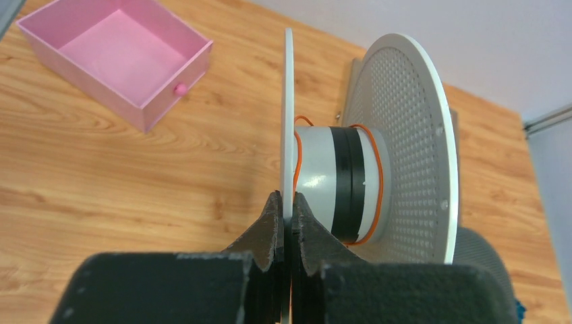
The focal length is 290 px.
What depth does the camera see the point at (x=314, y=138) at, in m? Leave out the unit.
0.171

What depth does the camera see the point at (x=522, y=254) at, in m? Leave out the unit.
0.631

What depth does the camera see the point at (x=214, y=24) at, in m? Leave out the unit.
0.524

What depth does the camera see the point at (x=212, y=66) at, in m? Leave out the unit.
0.493

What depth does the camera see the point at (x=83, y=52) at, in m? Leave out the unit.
0.414

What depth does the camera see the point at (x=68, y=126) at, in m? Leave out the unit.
0.379

